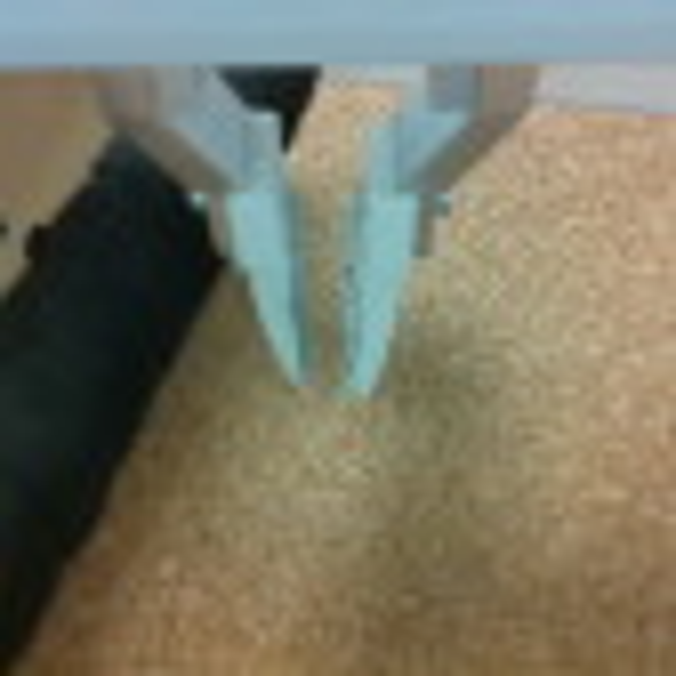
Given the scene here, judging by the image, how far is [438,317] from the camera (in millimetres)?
334

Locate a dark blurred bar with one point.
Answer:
(100, 382)

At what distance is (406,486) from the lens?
0.958ft

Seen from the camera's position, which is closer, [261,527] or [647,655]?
[647,655]

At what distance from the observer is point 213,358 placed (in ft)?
1.094

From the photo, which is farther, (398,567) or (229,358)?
(229,358)

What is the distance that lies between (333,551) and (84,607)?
8.3 centimetres

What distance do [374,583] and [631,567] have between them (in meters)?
0.081

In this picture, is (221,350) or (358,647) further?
(221,350)

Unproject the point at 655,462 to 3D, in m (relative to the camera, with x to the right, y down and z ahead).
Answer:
(0.105, 0.042, 0.288)

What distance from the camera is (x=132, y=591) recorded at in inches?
11.01

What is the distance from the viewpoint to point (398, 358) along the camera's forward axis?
12.78 inches

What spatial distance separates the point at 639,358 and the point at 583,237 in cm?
6.2

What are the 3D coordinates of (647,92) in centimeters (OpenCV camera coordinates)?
(14.0, -11.5, 39.7)

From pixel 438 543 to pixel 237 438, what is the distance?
83 mm

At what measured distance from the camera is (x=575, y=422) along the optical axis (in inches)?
11.82

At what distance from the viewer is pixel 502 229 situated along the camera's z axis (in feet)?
1.173

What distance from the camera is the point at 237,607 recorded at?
0.273 meters
